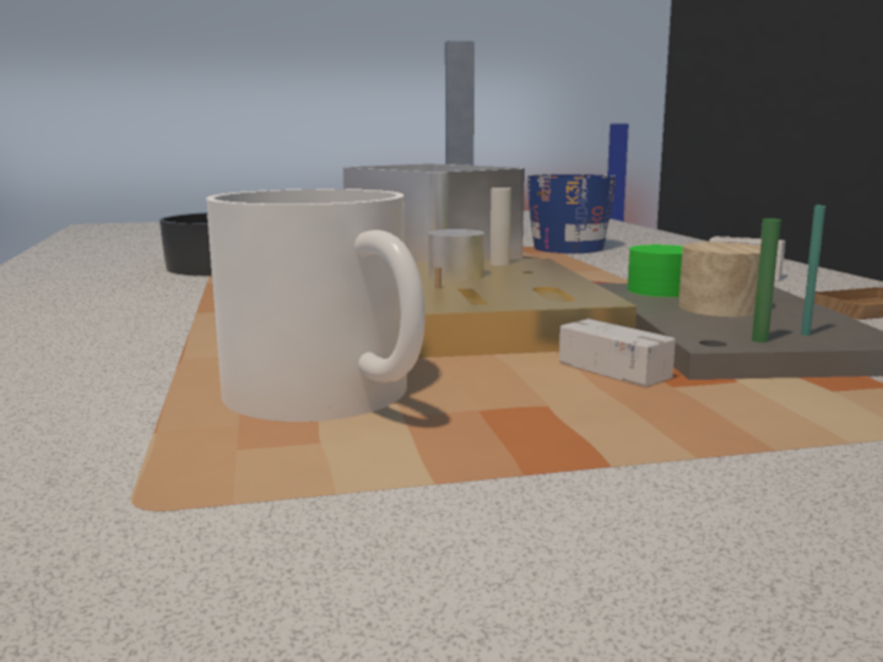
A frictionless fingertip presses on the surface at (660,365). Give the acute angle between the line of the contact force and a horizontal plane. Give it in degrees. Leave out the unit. 0
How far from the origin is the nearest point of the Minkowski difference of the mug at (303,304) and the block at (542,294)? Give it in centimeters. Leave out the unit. 2.9
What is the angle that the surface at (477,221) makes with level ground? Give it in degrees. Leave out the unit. 90
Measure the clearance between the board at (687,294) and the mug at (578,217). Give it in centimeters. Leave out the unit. 22.8
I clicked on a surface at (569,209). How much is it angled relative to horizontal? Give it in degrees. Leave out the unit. 84
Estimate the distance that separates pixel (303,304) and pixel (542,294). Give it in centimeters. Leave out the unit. 20.6
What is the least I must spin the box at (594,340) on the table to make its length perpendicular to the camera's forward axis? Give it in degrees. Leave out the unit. 50
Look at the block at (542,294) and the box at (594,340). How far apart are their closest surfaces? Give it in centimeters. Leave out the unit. 1.1
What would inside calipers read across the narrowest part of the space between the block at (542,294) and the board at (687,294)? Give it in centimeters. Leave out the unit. 0.9
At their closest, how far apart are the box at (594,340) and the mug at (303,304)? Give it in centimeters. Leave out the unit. 8.8
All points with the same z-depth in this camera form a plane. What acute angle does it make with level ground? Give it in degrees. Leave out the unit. 76
